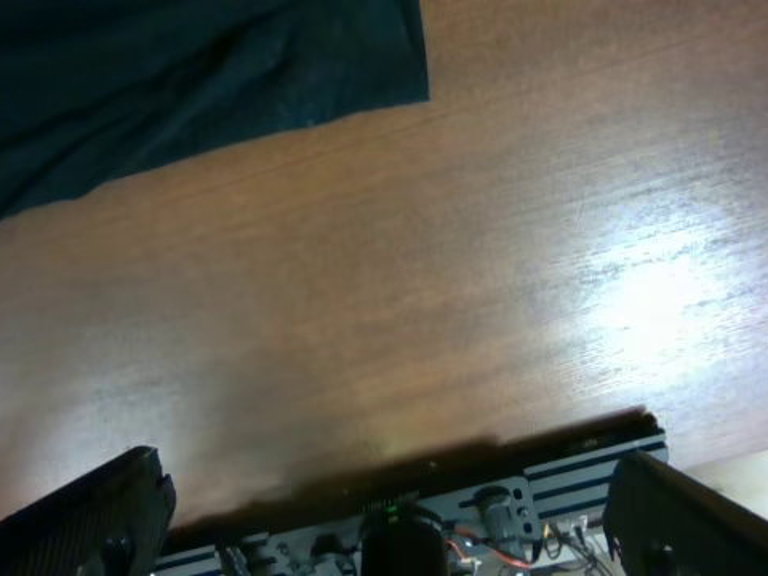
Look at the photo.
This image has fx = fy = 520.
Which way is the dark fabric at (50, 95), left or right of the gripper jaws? Left.
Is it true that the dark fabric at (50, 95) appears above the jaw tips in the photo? Yes.
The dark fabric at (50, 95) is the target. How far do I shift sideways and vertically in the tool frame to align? 7.5 in to the left, 1.9 in up.
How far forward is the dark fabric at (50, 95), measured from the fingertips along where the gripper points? 9.1 in.
